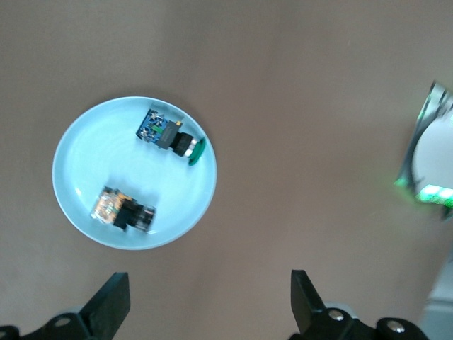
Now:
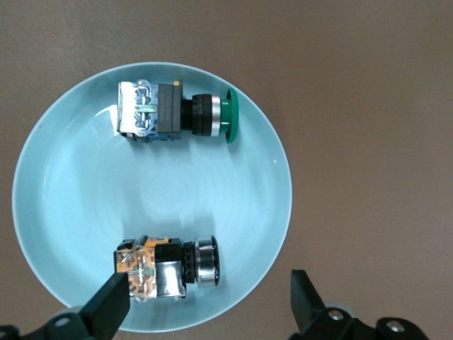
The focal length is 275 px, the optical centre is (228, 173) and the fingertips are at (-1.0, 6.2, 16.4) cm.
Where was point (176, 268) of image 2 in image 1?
[128, 215]
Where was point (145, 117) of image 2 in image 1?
[153, 133]
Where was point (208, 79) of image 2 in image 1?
[196, 129]
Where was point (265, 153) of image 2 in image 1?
[204, 178]
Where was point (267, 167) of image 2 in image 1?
[202, 186]
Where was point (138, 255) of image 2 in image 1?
[113, 199]
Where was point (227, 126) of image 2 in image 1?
[193, 156]
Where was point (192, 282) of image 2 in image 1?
[132, 226]
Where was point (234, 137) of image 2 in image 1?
[193, 164]
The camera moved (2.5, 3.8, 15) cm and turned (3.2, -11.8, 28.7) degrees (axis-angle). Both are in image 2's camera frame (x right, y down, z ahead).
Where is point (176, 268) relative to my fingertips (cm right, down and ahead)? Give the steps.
Match in image 1: (128, 215)
Lens distortion: small
Without the rotation = (128, 215) rotated by (-3.2, 11.8, -28.7) degrees = (220, 256)
Parallax in x = 220 - 176 = 44 px
Pixels from centre = 220 - 228 = -8 px
Depth = (focal length * move right - pixels from centre * move ahead) / parallax = (275 * 2.5 - (-8) * 15) / 44 = (687.5 - (-120)) / 44 = 807.5 / 44 = 18.4 cm
Right of the camera = (x - centre x) * depth / focal length = (176 - 228) * 18.4 / 275 = -3.5 cm
Down from the camera = (y - centre y) * depth / focal length = (268 - 173) * 18.4 / 275 = 6.4 cm
Offset = (right, down, depth) - fingertips = (-3.5, 6.4, 18.4) - (-1.0, 6.2, 16.4) = (-2.5, 0.2, 2.0) cm
Would closing now pinch that exact spot? no
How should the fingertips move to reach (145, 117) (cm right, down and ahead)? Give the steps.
Match in image 1: (153, 133)
Lens distortion: small
Without the rotation = (153, 133) rotated by (-3.2, 11.8, -28.7) degrees = (204, 175)
Parallax in x = 204 - 145 = 59 px
Pixels from centre = 204 - 228 = -24 px
Depth = (focal length * move right - pixels from centre * move ahead) / parallax = (275 * 2.5 - (-24) * 15) / 59 = (687.5 - (-360)) / 59 = 1047.5 / 59 = 17.8 cm
Right of the camera = (x - centre x) * depth / focal length = (145 - 228) * 17.8 / 275 = -5.4 cm
Down from the camera = (y - centre y) * depth / focal length = (117 - 173) * 17.8 / 275 = -3.6 cm
Offset = (right, down, depth) - fingertips = (-5.4, -3.6, 17.8) - (-1.0, 6.2, 16.4) = (-4.4, -9.8, 1.4) cm
Would closing now pinch that exact spot? no
